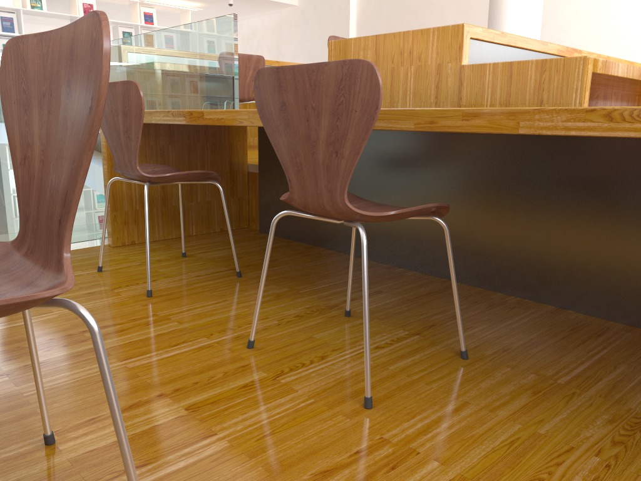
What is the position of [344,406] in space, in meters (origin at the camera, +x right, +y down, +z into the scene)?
(0.05, 0.34, 1.15)

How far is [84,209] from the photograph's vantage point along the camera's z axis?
2455 millimetres

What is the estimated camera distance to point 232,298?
1.83 m

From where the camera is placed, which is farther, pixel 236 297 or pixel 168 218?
pixel 168 218

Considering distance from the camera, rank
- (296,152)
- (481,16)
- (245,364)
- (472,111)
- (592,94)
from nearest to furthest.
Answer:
(472,111) → (296,152) → (245,364) → (592,94) → (481,16)

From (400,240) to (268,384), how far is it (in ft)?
3.67

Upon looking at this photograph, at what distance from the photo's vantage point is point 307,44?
871 cm

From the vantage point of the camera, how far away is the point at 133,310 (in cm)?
171

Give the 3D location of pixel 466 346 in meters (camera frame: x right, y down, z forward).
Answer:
(0.39, 0.28, 1.47)

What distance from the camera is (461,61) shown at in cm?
218

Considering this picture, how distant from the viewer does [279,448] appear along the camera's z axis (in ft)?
3.28

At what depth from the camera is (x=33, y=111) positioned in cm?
77

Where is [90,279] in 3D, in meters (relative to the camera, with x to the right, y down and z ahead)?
(-0.84, 0.14, 2.03)

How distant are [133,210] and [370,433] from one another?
1.86 metres

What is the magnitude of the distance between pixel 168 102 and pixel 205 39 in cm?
62

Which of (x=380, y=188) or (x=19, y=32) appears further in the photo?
(x=19, y=32)

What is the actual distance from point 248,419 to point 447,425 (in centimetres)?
39

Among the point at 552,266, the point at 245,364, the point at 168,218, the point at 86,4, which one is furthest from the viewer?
the point at 86,4

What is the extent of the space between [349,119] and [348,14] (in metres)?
7.55

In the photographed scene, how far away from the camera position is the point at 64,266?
0.67 meters

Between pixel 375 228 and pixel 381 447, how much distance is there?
1.38 m

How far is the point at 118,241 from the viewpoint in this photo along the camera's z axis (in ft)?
8.32

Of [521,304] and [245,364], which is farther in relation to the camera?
[521,304]
